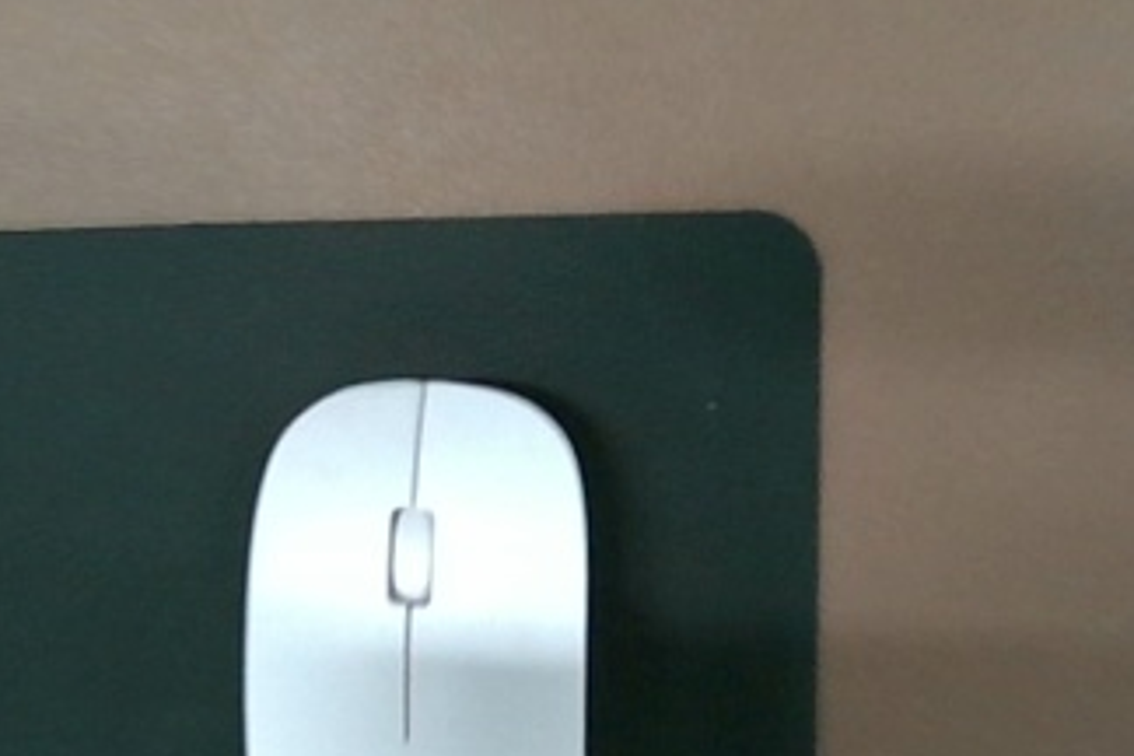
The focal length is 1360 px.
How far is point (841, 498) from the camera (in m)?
0.230
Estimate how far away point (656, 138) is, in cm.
22.5
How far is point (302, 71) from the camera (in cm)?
23.1
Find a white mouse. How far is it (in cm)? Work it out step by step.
Position in the image: (418, 680)
Edges: (243, 691), (586, 691)
Span in the image = 586 - 243 = 343 px
True span ≈ 5.7 cm
Depth = focal length × true span / span in the image = 1360 × 5.7 / 343 = 22.6 cm
